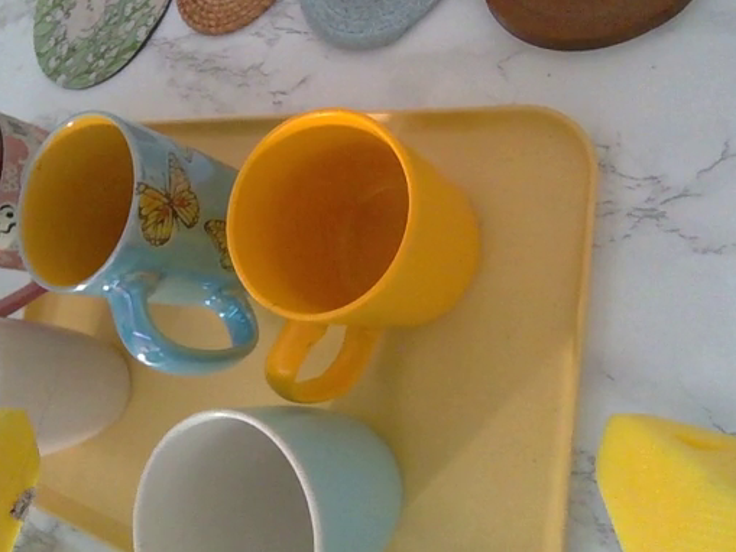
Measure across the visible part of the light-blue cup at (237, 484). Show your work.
Real size: about 11.4 cm
Endpoints: (139, 484), (401, 484)
Size in pixels = 401 - 139 = 262 px
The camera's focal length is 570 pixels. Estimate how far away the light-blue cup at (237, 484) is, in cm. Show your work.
Distance = focal length * real size / size in pixels = 570 * 11.4 / 262 = 24.8 cm
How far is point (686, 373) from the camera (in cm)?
22.6
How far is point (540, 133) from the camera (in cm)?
26.9
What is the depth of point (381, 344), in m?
0.290
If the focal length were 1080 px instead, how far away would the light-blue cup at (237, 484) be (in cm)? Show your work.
Distance = focal length * real size / size in pixels = 1080 * 11.4 / 262 = 47.0 cm
